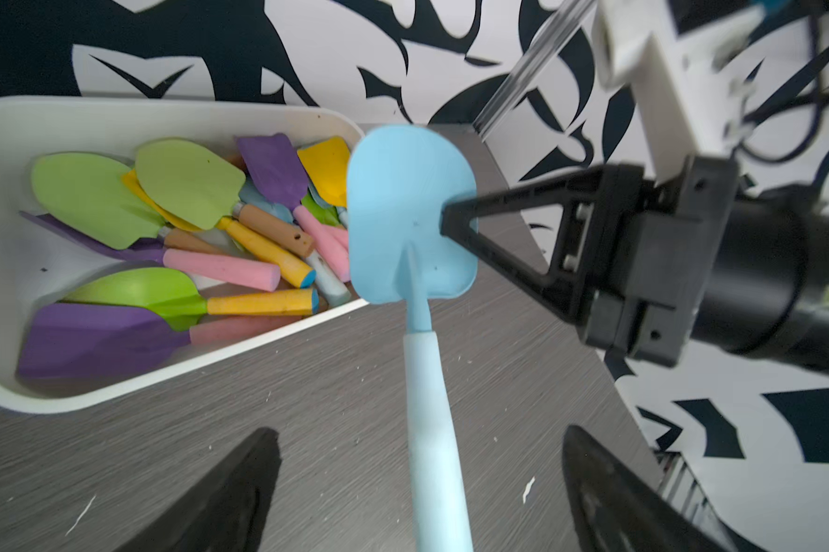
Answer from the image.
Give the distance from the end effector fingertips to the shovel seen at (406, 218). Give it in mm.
Something like 99 mm.

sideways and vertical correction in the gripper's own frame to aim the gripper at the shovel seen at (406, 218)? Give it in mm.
Go 3 mm left and 38 mm up.

